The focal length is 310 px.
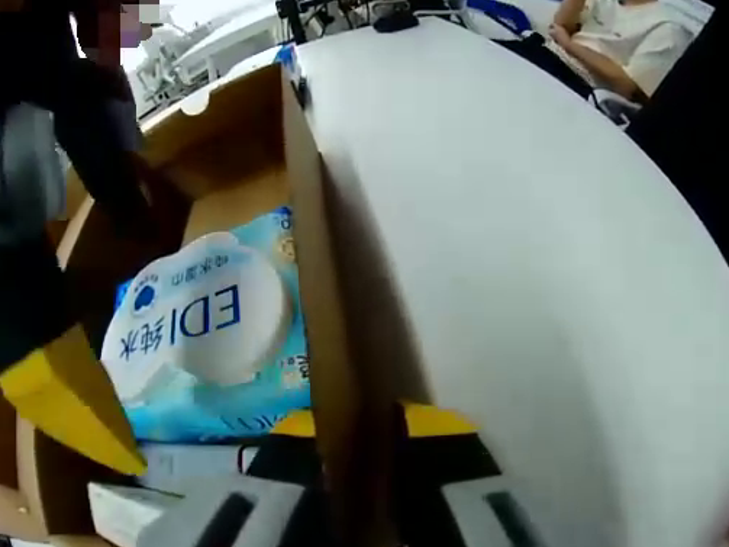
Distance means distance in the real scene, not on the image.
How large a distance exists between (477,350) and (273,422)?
9.9 cm

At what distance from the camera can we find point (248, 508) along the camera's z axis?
51mm

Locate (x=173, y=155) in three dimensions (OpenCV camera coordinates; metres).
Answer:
(-0.165, -0.101, 0.212)

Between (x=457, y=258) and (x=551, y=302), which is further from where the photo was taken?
(x=457, y=258)

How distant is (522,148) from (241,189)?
0.785 feet

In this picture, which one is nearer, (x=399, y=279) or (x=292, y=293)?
(x=292, y=293)

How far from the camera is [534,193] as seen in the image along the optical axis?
18.1 cm

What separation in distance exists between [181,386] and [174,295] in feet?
0.134

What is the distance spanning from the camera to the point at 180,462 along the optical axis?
107 millimetres

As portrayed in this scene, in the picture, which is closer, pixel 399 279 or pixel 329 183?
pixel 399 279

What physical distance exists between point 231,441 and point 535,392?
5.63 inches

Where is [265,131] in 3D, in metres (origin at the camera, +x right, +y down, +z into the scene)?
(-0.081, -0.116, 0.223)

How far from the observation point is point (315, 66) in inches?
15.54

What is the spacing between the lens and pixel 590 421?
0.105 m

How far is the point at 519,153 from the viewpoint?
0.668ft

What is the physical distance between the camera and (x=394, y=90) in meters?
0.291

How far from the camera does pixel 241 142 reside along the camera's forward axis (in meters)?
0.225

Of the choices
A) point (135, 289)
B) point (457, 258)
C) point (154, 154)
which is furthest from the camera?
point (154, 154)

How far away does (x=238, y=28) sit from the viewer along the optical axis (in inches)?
52.93

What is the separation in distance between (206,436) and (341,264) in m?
0.121

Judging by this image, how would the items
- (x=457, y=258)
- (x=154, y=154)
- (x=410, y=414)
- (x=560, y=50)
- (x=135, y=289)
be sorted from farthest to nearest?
(x=560, y=50), (x=154, y=154), (x=457, y=258), (x=135, y=289), (x=410, y=414)

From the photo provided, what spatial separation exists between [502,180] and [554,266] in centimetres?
7.4

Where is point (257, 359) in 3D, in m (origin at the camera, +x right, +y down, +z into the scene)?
(-0.036, 0.029, 0.097)
